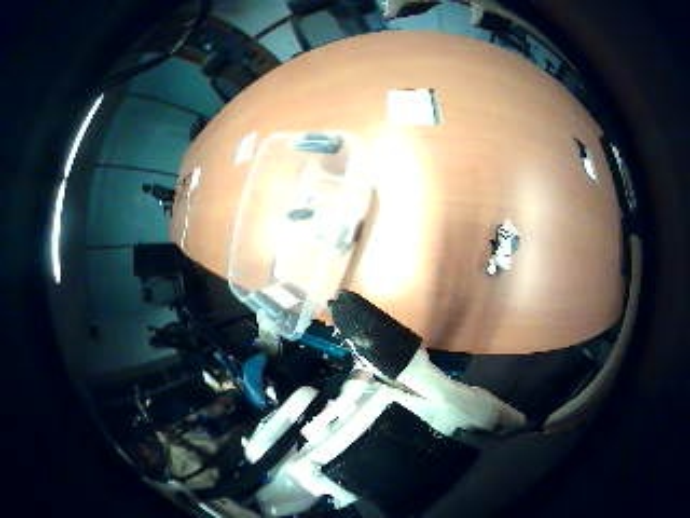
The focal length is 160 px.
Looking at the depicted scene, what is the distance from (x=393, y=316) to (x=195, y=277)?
13.007 feet

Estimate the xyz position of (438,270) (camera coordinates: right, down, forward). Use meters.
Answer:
(0.240, 0.040, 0.368)

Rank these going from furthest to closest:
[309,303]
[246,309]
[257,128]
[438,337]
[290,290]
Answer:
1. [246,309]
2. [257,128]
3. [290,290]
4. [438,337]
5. [309,303]

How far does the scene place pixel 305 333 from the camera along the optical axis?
0.594 meters

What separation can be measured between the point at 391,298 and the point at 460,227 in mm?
254

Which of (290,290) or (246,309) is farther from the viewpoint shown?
(246,309)

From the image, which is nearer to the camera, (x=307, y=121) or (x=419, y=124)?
(x=419, y=124)

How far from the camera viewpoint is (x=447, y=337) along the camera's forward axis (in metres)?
0.357

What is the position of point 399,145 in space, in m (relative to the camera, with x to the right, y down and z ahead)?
(0.162, -0.306, 0.389)

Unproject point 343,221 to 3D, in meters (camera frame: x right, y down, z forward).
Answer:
(0.004, -0.064, 0.308)

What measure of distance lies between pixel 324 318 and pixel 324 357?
199 mm

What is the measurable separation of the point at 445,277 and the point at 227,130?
1.473 meters

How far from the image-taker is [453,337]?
1.146 ft

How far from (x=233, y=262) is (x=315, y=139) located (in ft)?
1.292

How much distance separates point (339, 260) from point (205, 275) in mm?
3472

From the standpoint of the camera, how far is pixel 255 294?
43.1 centimetres

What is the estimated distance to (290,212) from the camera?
15.43 inches

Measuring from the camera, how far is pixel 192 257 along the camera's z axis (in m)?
1.005

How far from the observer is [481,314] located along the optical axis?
32.0 centimetres

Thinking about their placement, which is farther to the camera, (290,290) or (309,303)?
(290,290)

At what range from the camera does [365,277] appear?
0.447 meters

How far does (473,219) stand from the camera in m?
0.326

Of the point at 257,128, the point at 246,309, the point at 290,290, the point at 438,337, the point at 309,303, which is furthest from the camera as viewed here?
the point at 246,309
